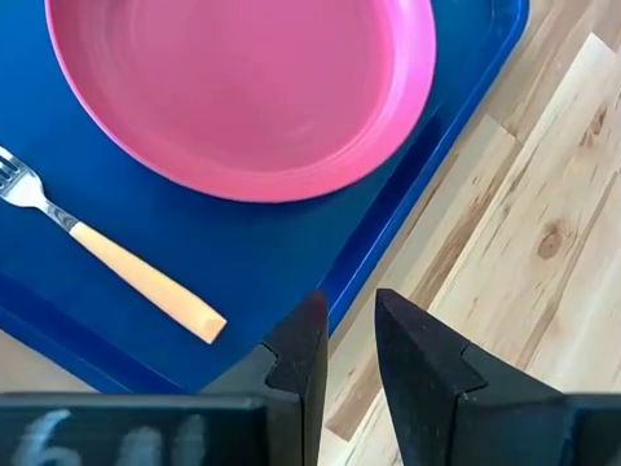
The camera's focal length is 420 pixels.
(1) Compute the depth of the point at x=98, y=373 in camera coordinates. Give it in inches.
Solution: 9.6 inches
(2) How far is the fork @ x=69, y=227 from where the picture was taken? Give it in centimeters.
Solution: 26.0 centimeters
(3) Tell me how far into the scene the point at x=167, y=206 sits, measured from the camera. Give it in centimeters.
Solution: 28.1 centimeters
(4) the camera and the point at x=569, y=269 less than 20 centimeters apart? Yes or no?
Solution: no
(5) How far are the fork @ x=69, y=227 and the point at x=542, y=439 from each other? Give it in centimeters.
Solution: 28.0 centimeters
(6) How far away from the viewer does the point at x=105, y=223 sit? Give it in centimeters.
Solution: 27.1 centimeters
